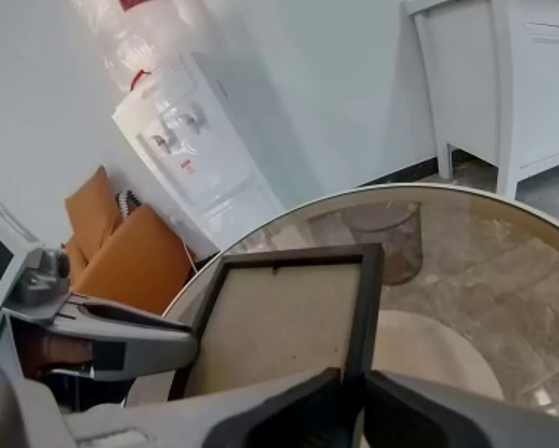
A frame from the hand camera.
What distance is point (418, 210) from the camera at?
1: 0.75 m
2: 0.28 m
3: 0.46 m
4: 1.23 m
2: 0.28 m

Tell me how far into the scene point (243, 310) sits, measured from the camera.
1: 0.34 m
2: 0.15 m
2: 0.15 m

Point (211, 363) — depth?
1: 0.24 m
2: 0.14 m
2: 0.14 m

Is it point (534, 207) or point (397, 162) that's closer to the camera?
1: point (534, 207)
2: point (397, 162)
1: point (534, 207)

